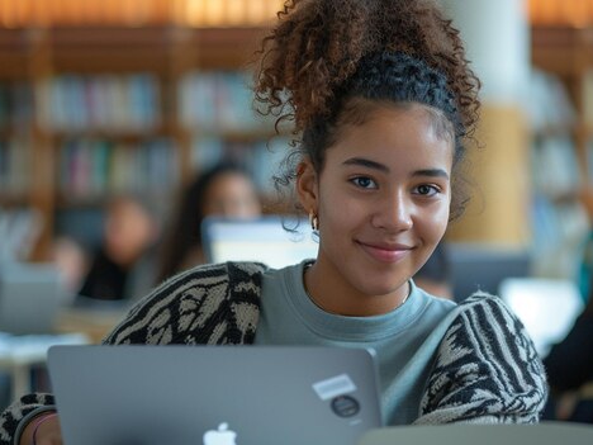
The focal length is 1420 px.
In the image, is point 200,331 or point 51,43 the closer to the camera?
point 200,331

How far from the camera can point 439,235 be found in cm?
161

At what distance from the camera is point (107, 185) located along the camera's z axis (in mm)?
7335

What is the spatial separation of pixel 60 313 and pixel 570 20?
326 cm

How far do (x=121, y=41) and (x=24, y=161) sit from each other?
2.64 feet

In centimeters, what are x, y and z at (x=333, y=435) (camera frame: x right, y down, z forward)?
(4, 20, 134)

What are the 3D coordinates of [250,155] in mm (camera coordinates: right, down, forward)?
(-237, -344, 7254)

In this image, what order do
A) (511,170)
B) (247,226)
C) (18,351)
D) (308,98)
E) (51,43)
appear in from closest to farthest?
(308,98) < (247,226) < (18,351) < (511,170) < (51,43)

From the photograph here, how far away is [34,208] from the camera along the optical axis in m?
7.26

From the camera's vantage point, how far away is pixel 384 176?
5.14 feet

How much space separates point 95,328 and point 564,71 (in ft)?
11.1

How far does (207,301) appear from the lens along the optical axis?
5.62 ft

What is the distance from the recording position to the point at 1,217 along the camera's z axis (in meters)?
7.25

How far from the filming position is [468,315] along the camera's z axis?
1.66 metres

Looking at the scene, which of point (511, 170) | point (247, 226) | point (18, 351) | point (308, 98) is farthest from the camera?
point (511, 170)

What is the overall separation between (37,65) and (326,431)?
6077 millimetres

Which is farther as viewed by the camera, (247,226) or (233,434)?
(247,226)

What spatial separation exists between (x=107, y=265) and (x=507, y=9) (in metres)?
2.06

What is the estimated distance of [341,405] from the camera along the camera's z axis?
4.36 ft

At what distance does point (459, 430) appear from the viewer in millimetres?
1184

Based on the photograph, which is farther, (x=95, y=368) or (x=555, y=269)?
(x=555, y=269)

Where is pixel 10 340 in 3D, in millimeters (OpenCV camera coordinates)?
(-946, 390, 4691)

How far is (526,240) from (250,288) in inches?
163
